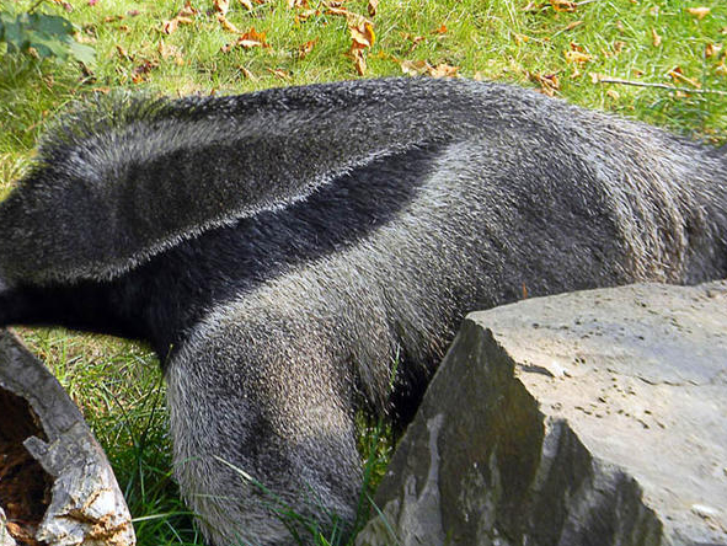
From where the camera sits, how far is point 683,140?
13.6 ft

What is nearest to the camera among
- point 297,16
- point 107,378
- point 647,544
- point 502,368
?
point 647,544

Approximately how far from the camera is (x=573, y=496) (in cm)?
246

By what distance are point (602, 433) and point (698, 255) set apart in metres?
1.65

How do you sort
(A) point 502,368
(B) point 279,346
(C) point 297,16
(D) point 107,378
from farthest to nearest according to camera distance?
(C) point 297,16, (D) point 107,378, (B) point 279,346, (A) point 502,368

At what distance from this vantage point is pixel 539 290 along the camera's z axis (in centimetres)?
367

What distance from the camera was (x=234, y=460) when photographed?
3.55 meters

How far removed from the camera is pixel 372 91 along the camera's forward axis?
12.7ft

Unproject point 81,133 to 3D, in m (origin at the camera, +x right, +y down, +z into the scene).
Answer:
(-1.13, -0.56, 3.97)

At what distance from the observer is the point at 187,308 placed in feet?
11.8

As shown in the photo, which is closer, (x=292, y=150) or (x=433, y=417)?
(x=433, y=417)

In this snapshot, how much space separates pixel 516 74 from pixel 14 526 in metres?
5.06

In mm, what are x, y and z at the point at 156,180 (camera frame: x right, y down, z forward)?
(-780, -350, 3738)

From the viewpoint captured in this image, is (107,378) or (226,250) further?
(107,378)

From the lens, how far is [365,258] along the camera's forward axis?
3.58 metres

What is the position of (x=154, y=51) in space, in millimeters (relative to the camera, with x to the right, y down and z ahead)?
(-1555, -1652, 7349)

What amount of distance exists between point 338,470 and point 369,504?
6.4 inches

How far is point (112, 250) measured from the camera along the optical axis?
373 cm

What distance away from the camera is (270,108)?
3.81 meters

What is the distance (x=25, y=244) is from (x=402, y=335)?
149cm

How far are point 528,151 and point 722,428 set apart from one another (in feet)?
4.75

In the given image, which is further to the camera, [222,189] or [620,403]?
[222,189]

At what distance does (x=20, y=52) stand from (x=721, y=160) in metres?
4.16
